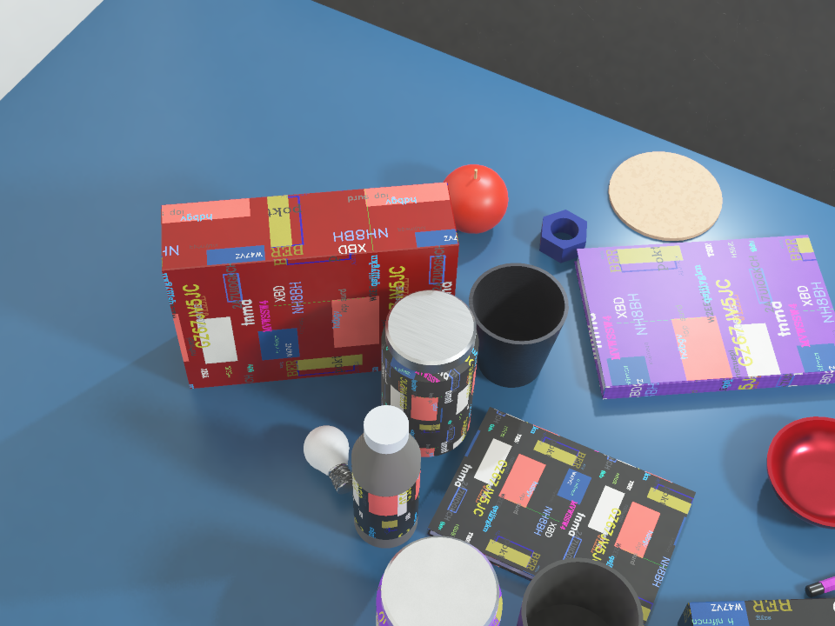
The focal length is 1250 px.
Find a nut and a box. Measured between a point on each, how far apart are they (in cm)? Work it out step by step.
Nut: at (566, 226), depth ≈ 110.3 cm
Box: at (300, 278), depth ≈ 90.7 cm
Gap across the image ≈ 22.2 cm
Depth gap = 110.3 - 90.7 = 19.6 cm
Straight-line distance = √(gap across the image² + depth gap²) = √(22.2² + 19.6²) = 29.6 cm
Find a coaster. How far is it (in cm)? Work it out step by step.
Pixel: (664, 196)
Edges: (611, 178), (719, 214)
Size in pixels = √((719 - 611)² + (214 - 178)²) = 114 px
Real size ≈ 10.2 cm
Distance from the camera = focal length × real size / size in pixels = 1250 × 10.2 / 114 = 111.8 cm
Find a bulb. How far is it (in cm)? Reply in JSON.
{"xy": [330, 456], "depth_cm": 94.5}
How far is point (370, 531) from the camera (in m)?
0.917
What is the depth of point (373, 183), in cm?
113.9
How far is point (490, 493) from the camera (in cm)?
95.1
